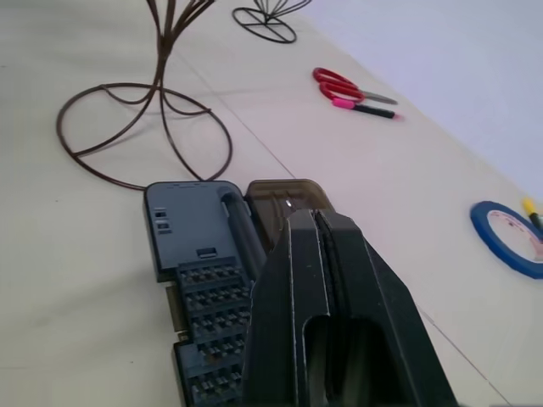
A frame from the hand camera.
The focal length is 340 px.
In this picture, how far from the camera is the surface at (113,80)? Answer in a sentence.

In this image, the depth of the surface at (113,80) is roughly 358 mm.

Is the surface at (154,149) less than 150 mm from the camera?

No

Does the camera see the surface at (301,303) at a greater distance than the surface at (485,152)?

No

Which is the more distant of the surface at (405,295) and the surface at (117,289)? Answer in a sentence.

Between the surface at (405,295) and the surface at (117,289), the one lying at greater depth is the surface at (117,289).

